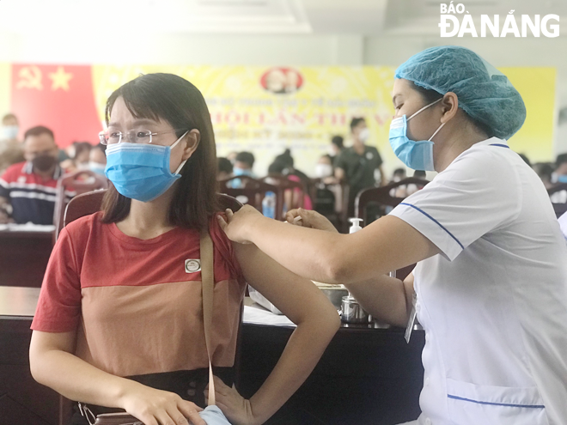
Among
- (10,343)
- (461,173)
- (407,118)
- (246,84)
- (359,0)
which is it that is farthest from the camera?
(246,84)

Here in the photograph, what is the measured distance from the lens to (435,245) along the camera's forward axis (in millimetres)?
941

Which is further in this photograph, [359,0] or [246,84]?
[246,84]

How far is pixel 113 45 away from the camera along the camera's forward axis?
8.14 meters

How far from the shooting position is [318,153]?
749cm

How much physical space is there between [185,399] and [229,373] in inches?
4.3

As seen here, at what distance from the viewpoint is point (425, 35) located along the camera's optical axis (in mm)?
7715

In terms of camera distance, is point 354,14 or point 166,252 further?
point 354,14

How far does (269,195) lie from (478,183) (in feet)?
13.8

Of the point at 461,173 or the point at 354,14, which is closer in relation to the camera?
the point at 461,173

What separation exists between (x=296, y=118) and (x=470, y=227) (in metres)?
6.59

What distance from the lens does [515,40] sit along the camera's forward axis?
7801mm

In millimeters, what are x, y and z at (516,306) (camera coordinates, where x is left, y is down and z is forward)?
(-420, 170, 988)

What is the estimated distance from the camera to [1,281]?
2.83 meters

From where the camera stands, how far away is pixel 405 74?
116 centimetres

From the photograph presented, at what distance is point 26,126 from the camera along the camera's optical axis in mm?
7625

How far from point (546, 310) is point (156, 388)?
74 centimetres

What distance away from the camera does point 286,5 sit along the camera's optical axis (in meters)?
6.85

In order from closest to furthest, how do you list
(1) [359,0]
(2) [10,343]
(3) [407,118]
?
1. (3) [407,118]
2. (2) [10,343]
3. (1) [359,0]

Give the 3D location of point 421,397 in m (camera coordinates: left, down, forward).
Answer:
(-0.28, 0.37, 1.11)

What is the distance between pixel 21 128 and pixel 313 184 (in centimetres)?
453

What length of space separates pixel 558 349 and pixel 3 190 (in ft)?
14.3

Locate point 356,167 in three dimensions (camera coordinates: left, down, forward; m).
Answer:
(-0.86, -0.53, 6.46)
